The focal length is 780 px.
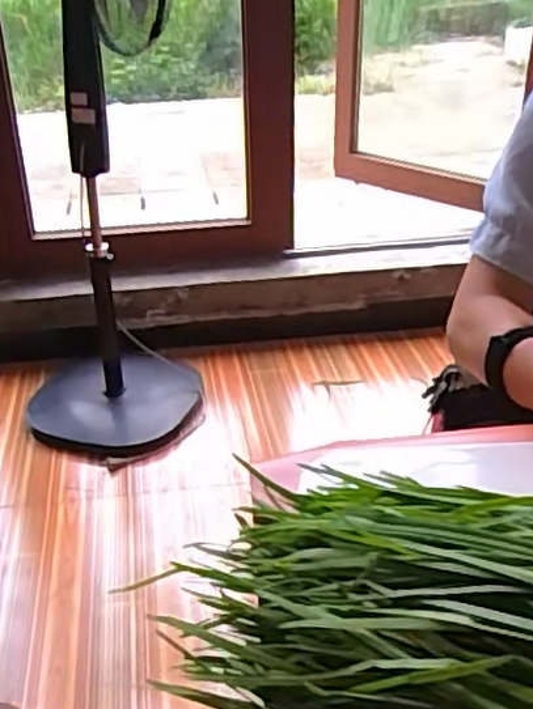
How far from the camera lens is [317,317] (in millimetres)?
2236

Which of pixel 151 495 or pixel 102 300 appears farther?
pixel 102 300

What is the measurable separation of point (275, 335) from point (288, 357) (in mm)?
129

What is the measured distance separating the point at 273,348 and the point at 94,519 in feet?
2.461

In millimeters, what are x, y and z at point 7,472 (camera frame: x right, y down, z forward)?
(-620, 283, 1820)

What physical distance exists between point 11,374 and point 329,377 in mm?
877

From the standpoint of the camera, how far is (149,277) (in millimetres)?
2186

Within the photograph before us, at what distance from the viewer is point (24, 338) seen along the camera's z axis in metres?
2.166

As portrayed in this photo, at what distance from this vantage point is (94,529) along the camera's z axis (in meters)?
1.663

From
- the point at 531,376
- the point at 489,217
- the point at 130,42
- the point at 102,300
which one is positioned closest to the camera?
the point at 531,376

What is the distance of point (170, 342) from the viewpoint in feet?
7.310

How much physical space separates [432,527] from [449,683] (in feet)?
0.316

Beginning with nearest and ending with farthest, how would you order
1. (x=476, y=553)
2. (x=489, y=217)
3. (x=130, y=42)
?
(x=476, y=553)
(x=489, y=217)
(x=130, y=42)

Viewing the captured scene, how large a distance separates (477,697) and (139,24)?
5.069 feet

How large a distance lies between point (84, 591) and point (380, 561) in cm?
114.3

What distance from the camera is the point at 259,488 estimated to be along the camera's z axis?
57.9 cm

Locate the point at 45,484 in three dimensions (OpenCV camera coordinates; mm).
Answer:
(-509, 298, 1758)

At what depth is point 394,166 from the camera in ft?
8.982

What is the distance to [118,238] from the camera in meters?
2.230

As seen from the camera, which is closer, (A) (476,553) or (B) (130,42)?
(A) (476,553)

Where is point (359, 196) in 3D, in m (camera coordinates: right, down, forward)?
(0.313, -0.543, 2.712)

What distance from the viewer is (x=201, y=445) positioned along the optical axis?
1849 millimetres

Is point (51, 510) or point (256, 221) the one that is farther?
point (256, 221)
